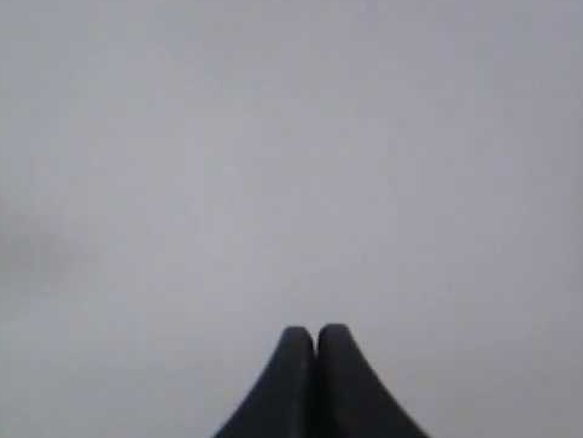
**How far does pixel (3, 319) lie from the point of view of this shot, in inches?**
25

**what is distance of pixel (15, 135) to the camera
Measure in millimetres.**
589

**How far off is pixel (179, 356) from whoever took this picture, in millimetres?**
649

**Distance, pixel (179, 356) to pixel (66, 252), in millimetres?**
159

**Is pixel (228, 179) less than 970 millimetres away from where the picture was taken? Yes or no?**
Yes

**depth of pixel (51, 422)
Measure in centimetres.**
66

